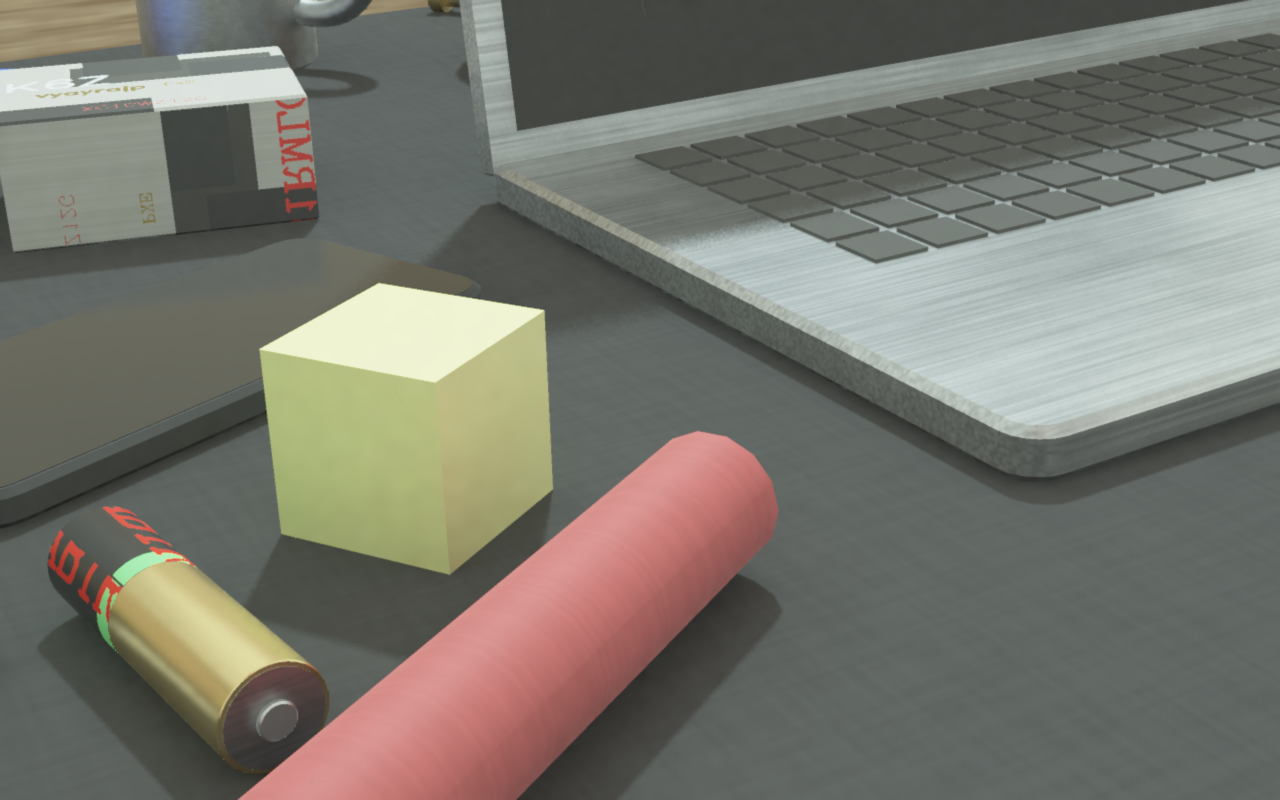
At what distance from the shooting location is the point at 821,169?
1.635 ft

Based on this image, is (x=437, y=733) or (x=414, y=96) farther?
(x=414, y=96)

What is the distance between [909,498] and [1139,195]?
166 millimetres

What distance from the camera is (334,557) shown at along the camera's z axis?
1.072 ft

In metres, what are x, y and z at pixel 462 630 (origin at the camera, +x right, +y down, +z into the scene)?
(-0.025, 0.032, 0.253)

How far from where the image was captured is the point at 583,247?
18.79 inches

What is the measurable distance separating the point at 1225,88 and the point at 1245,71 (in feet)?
0.08

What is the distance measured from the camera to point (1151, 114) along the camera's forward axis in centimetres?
54.6

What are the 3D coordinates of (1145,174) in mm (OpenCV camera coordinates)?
(137, -61, 487)

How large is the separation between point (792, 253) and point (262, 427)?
0.14 metres

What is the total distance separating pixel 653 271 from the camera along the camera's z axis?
0.45 metres

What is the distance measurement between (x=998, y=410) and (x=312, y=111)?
1.128ft

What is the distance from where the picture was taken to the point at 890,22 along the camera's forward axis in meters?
0.57

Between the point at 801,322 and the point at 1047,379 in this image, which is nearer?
the point at 1047,379

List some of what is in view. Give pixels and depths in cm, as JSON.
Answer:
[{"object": "cube", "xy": [409, 424], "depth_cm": 31.1}]

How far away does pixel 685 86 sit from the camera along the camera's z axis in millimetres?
540

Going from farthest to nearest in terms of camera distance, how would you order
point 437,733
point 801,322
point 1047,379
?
point 801,322 > point 1047,379 > point 437,733

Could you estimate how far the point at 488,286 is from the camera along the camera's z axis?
0.46 meters
